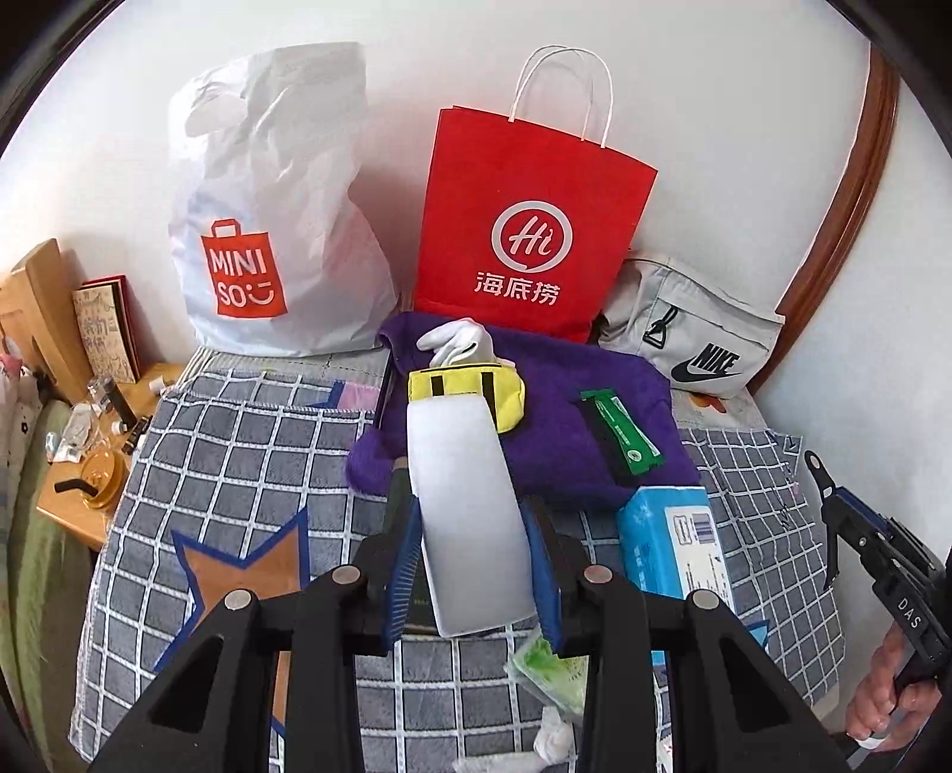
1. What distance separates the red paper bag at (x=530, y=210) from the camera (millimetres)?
About 320 millimetres
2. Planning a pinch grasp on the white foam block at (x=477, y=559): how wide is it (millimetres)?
About 29 millimetres
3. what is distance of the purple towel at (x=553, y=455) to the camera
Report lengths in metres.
About 0.361 metres
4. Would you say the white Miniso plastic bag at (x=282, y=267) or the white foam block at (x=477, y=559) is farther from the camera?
The white Miniso plastic bag
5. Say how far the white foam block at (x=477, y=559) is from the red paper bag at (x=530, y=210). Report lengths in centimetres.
About 33.4 centimetres
